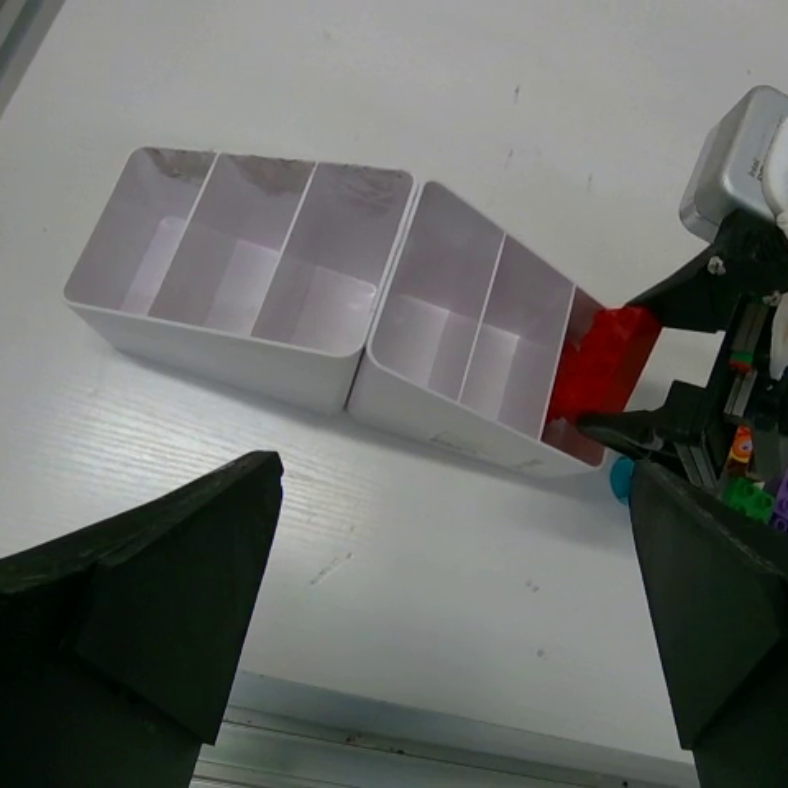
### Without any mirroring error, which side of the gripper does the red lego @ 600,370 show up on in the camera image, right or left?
Right.

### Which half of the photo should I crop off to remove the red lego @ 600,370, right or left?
Right.

